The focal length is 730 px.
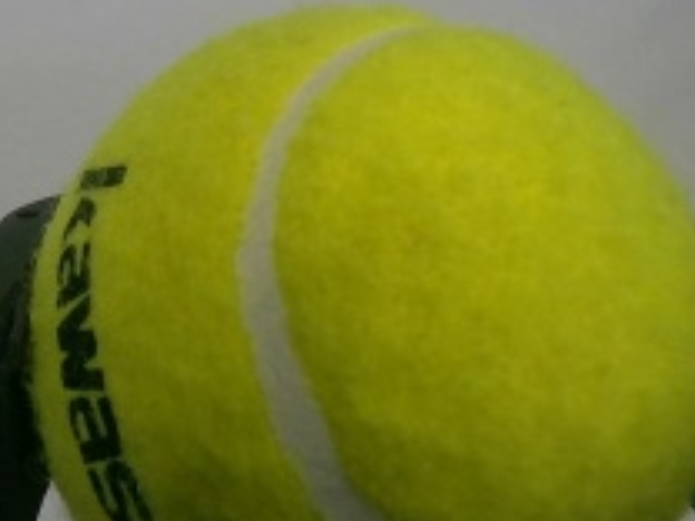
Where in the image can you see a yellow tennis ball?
[422,332]

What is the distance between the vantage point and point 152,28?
0.753 ft

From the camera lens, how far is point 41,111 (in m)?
0.207

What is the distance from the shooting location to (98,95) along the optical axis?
21.5 centimetres

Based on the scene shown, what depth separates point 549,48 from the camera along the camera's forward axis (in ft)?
0.936

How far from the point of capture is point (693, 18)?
1.042ft

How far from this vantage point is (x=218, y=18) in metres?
0.240

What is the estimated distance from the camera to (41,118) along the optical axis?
20.7 cm

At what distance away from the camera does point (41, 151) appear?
0.203 meters
